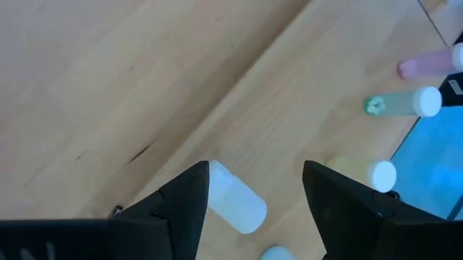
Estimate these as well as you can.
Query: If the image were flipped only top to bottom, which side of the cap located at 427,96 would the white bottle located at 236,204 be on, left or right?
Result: left
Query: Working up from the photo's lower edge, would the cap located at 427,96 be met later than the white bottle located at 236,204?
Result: yes
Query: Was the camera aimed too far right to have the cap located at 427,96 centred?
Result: no
